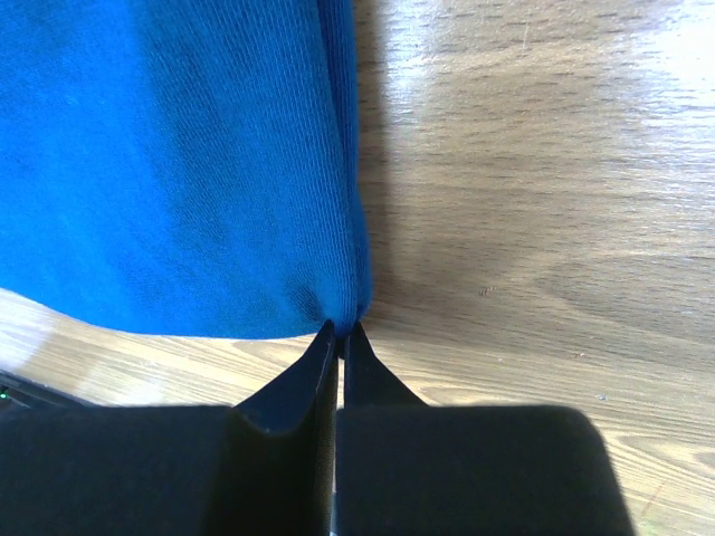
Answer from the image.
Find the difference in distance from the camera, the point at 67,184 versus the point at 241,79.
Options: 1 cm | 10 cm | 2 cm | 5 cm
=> 5 cm
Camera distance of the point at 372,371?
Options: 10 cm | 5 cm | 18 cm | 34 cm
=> 10 cm
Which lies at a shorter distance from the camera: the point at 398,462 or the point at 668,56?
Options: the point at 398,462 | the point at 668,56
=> the point at 398,462
